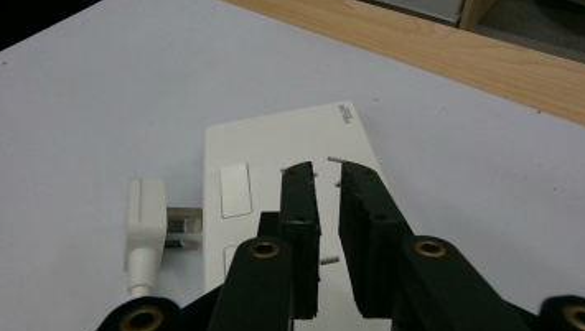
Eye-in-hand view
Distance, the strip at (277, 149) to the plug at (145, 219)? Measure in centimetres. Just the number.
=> 7.1
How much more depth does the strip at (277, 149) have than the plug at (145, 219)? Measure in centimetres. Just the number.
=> 3.1
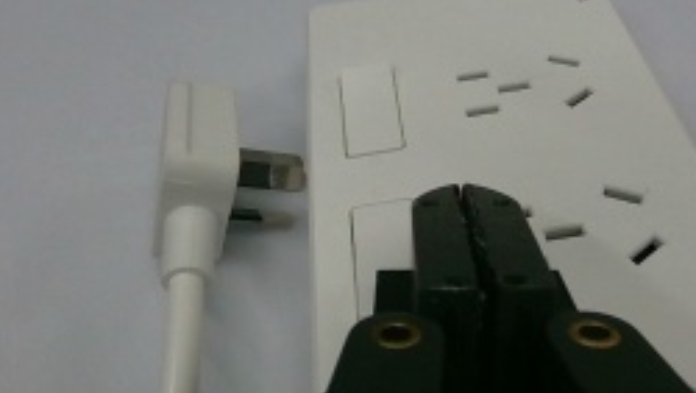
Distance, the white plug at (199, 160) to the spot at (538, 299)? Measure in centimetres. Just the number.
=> 8.6
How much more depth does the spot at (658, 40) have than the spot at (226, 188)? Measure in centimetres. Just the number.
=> 4.5
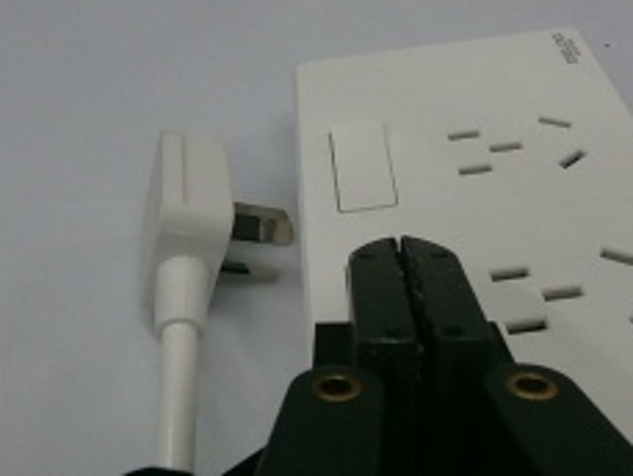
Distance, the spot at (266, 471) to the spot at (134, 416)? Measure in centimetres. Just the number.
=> 9.2
